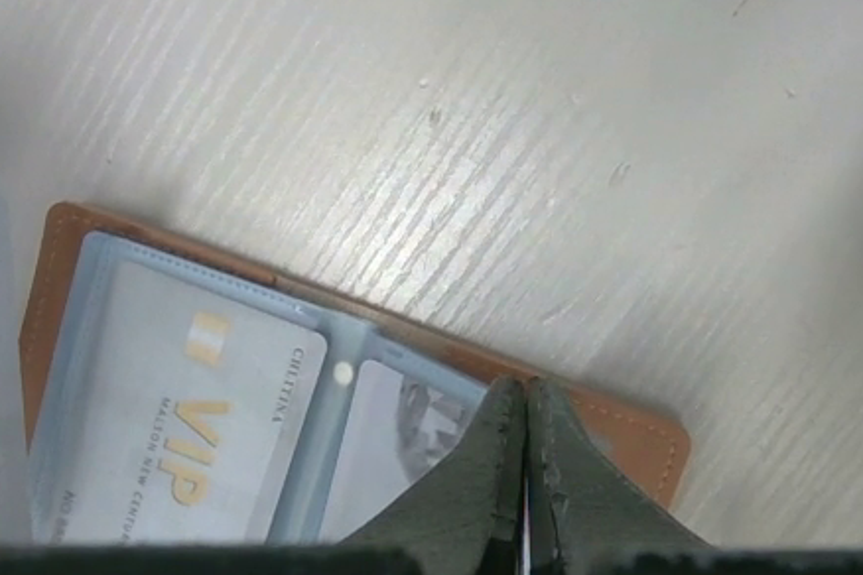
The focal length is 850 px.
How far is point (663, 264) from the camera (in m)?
0.185
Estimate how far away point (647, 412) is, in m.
0.187
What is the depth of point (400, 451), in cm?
17.8
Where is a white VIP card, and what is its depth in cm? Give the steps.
Location: (192, 390)
Endpoints: (69, 392), (284, 475)
Size in pixels = √((284 − 69)² + (475 − 392)²) = 230 px
Real size ≈ 5.6 cm
Distance from the camera = focal length × real size / size in pixels = 850 × 5.6 / 230 = 20.7 cm
